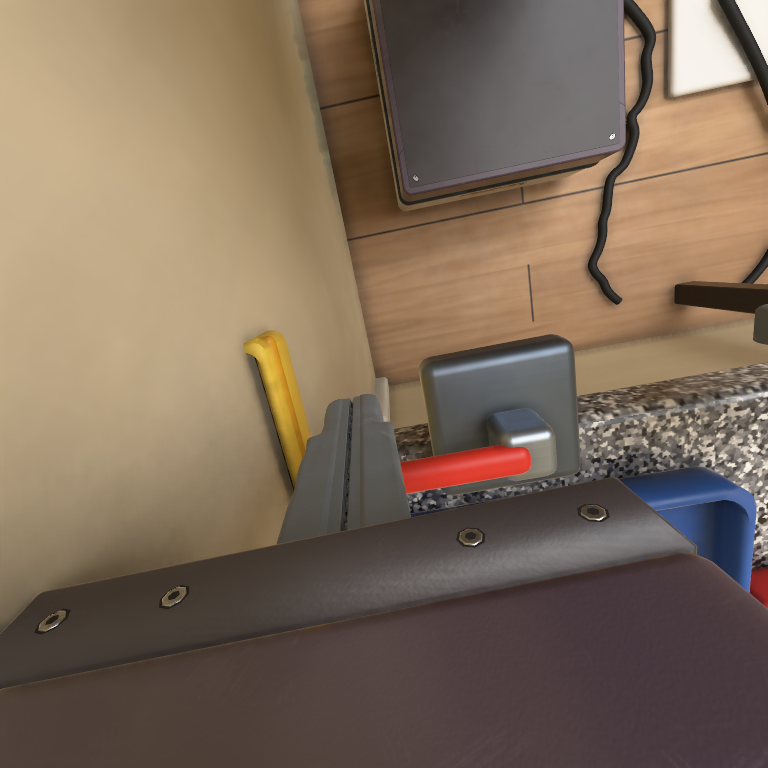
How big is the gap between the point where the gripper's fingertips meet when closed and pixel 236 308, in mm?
82

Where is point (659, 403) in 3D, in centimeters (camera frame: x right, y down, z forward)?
(19.6, 1.4, 28.0)

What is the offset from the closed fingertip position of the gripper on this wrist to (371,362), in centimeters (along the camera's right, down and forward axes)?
(-1.9, -7.2, 81.6)

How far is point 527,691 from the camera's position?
0.136ft

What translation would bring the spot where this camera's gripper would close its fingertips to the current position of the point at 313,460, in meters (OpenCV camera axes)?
(-0.010, 0.007, -0.058)

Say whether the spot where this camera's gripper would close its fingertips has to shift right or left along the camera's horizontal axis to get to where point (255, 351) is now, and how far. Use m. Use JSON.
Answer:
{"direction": "left", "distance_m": 0.051}

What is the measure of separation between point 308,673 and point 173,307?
128mm

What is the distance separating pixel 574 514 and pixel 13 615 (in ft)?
0.33

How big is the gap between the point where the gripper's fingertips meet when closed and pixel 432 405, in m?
0.06

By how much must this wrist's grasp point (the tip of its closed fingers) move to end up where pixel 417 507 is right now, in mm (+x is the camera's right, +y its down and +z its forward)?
(38, 77, 114)

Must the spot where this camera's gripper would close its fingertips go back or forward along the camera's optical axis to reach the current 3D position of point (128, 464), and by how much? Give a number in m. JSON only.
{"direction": "back", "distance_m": 0.081}

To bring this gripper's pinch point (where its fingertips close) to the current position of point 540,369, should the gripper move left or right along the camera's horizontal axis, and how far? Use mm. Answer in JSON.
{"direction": "right", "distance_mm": 102}

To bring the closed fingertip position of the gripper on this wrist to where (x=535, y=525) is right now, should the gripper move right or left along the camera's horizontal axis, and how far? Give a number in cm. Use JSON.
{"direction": "right", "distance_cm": 3.8}

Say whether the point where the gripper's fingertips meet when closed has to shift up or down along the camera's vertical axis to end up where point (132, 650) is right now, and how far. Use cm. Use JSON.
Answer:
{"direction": "down", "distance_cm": 2.2}

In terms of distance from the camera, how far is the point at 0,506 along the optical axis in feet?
0.23

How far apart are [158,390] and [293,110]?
508 mm

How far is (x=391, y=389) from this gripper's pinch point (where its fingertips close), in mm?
836

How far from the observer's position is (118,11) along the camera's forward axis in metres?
0.14

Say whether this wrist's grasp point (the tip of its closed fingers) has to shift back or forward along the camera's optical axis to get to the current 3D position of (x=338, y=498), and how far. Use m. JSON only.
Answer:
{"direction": "back", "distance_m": 0.080}

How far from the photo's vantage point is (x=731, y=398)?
0.28 m
